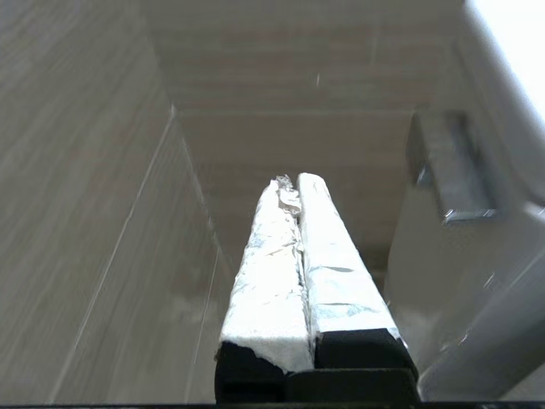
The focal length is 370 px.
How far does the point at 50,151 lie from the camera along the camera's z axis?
269 mm

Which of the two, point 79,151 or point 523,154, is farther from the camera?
point 79,151

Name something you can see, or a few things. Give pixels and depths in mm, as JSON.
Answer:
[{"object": "tank", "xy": [490, 284], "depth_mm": 216}, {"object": "metal lever", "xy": [452, 171], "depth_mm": 214}]

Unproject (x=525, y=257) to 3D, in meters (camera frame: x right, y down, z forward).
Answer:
(0.127, 0.026, 0.188)

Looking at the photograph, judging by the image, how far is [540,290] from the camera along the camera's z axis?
20.2 centimetres

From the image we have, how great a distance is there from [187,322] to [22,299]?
0.381 m

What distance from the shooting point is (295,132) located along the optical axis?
48.5 centimetres

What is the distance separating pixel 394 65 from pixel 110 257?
0.361 metres

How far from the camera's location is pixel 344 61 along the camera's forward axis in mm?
409

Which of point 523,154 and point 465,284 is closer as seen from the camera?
point 523,154

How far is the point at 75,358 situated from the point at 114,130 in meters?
0.212

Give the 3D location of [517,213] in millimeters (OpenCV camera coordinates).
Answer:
(118, 4, 181)

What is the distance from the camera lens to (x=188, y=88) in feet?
1.458

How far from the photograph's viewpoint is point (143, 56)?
0.413 m

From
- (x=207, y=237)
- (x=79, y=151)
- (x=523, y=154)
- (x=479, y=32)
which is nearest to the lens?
(x=523, y=154)

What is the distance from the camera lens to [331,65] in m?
0.413

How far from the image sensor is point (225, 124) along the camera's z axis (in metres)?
0.482

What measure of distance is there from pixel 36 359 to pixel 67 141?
0.166 m
